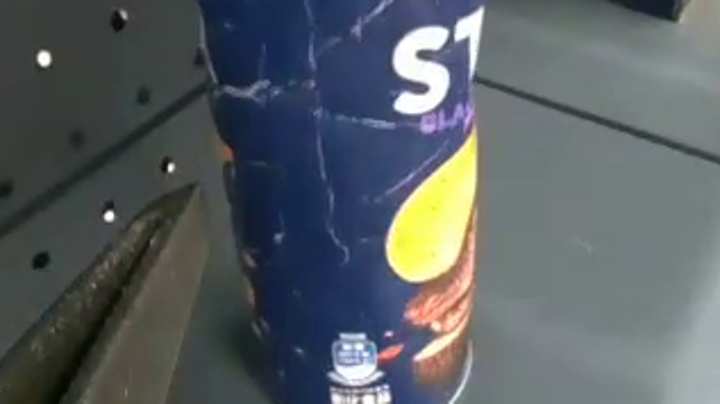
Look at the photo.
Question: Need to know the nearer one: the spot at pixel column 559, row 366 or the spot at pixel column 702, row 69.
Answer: spot at pixel column 559, row 366

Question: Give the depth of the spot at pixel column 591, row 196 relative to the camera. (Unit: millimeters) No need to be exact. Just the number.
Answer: 278

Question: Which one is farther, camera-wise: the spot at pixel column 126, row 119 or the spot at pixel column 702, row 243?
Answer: spot at pixel column 702, row 243

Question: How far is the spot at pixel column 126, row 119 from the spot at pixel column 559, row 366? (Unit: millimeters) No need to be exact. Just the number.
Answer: 149

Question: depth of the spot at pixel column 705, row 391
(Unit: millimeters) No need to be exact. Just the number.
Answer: 221

